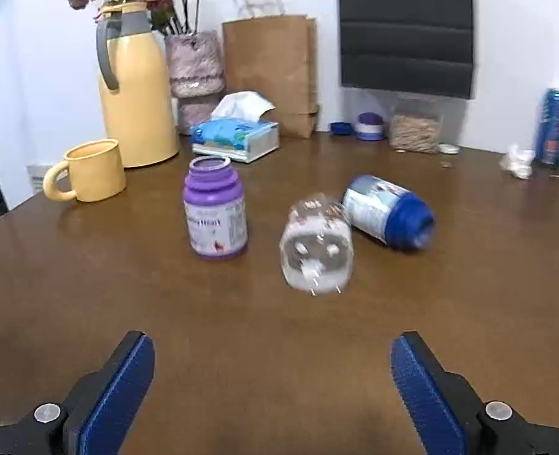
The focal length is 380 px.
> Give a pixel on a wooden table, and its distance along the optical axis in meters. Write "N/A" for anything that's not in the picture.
x=493, y=309, 0.309 m
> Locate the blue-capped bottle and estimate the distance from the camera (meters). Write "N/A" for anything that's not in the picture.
x=386, y=203, 0.381 m
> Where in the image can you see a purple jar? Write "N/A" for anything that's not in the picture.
x=216, y=209
